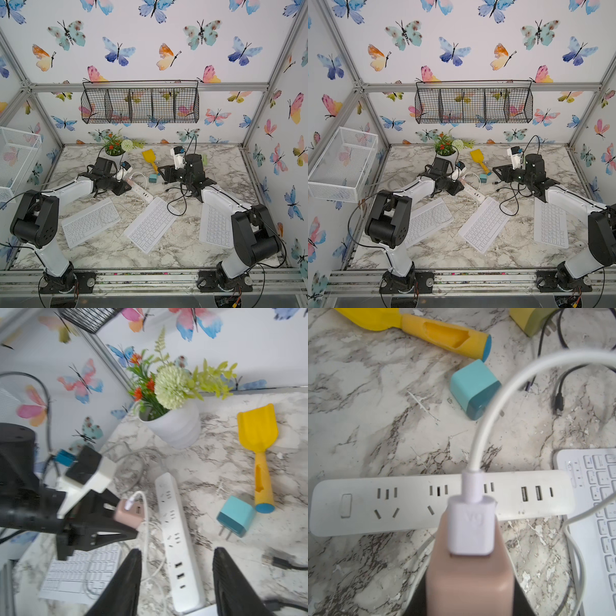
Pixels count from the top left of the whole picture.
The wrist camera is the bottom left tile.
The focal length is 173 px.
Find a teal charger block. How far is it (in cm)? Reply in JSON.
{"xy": [235, 516], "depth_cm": 25.9}
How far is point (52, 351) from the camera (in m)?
0.569
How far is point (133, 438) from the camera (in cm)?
58.2
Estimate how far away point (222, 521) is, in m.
0.264
